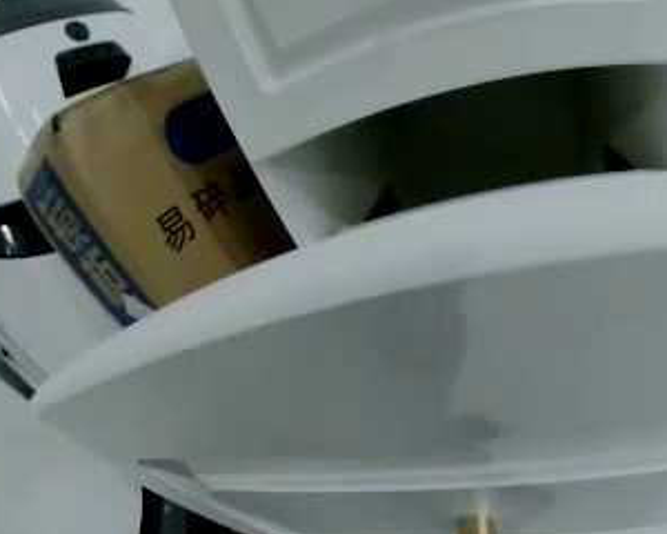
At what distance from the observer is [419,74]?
0.253m

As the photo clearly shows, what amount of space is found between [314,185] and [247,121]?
93 mm

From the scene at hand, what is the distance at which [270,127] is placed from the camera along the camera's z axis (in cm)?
31.9

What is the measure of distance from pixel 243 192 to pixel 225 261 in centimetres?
9.0

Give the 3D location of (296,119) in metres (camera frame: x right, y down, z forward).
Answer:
(-0.035, -0.124, 0.306)

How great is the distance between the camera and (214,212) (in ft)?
1.426

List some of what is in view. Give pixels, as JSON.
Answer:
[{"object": "cardboard box", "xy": [165, 194]}, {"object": "cabinet door", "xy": [536, 348]}]

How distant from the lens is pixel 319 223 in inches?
14.66

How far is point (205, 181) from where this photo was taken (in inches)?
16.83

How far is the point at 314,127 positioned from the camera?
0.305m

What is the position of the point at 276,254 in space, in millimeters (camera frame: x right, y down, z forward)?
(-77, -17, 500)

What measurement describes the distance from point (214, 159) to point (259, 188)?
72 millimetres

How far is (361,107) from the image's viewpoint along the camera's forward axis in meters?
0.282

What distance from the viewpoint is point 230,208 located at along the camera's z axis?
1.482 feet
